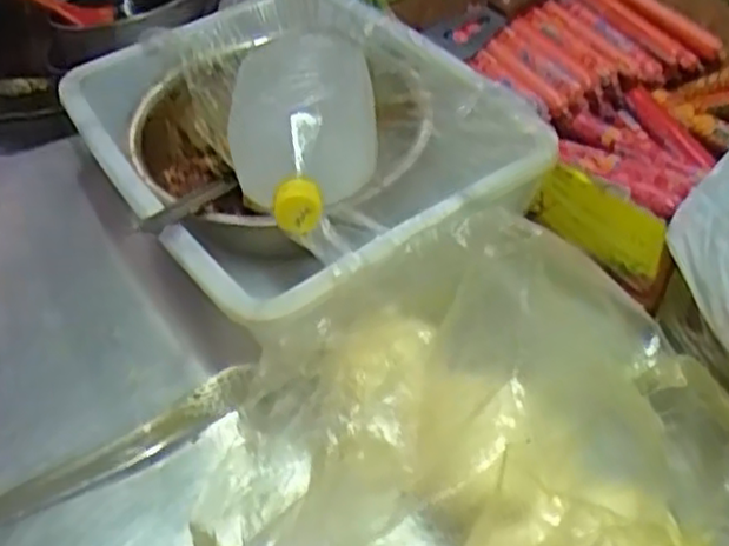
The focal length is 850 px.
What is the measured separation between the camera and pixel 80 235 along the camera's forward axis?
24.22 inches

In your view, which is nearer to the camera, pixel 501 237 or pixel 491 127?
pixel 501 237

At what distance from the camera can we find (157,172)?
1.837ft

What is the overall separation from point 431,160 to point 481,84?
66 mm

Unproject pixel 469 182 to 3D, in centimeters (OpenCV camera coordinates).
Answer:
(6.0, -5.2, 49.2)

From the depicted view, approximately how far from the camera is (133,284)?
23.07 inches

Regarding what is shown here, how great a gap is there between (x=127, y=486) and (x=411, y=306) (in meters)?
0.191

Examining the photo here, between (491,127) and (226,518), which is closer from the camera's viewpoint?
(226,518)

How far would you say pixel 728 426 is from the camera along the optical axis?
424 millimetres

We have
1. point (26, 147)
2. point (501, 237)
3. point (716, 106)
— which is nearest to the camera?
point (501, 237)

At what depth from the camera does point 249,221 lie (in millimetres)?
504

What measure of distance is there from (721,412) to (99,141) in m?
0.378

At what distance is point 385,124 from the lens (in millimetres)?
556

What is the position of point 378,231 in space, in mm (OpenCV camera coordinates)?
(8, -23, 469)

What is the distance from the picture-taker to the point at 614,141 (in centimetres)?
58.3

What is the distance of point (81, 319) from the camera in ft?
1.816

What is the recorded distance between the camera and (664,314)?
1.719 feet

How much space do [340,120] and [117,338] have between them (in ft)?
0.670

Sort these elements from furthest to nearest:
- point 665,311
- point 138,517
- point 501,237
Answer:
point 665,311 > point 138,517 > point 501,237

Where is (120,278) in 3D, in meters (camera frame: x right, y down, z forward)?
(-0.169, 0.004, 0.585)

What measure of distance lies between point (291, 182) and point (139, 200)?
9.7 centimetres

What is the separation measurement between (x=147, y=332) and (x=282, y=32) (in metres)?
0.216
